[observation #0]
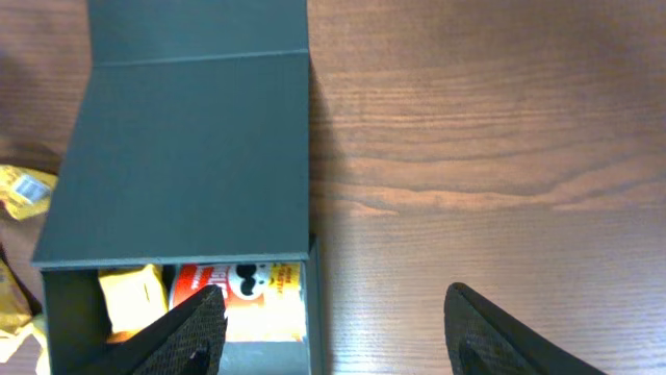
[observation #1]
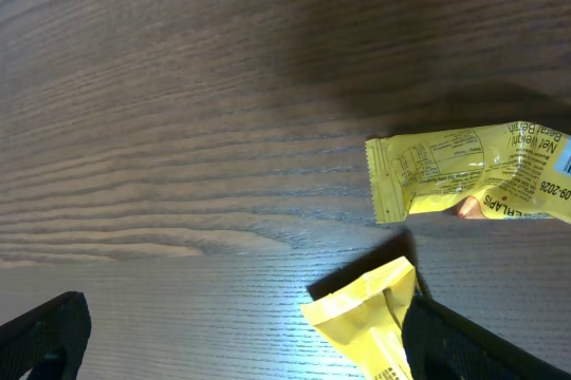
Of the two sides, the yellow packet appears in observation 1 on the right.
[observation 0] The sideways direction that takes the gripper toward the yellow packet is left.
